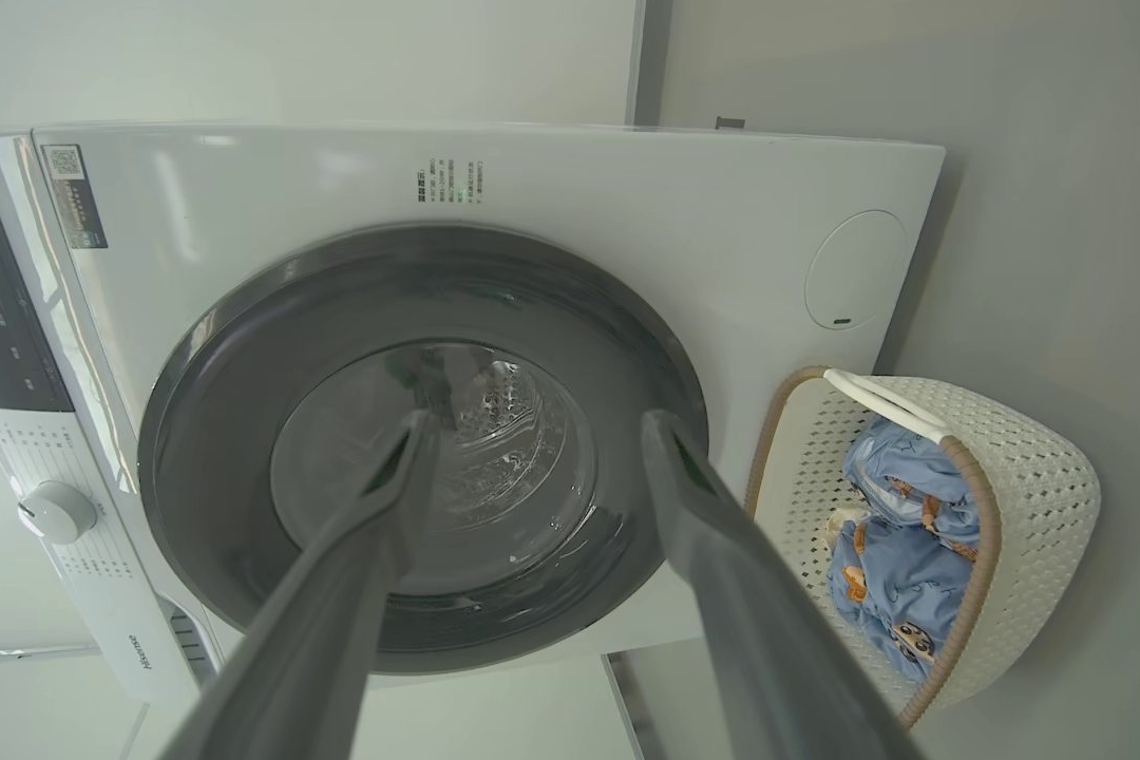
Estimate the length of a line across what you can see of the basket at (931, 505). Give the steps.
True size ≈ 23.2 cm
Endpoints: (833, 369), (1030, 641)
Size in pixels = √((1030 − 833)² + (641 − 369)²) = 336 px
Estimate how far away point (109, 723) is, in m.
1.105
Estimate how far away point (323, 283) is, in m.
0.332
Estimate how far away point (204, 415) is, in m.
0.366
